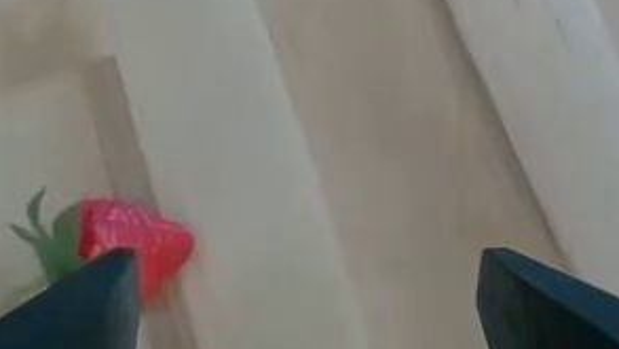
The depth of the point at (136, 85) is 19.4 cm.
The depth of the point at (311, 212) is 18.6 cm.
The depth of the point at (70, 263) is 18.6 cm.
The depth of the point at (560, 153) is 18.6 cm.
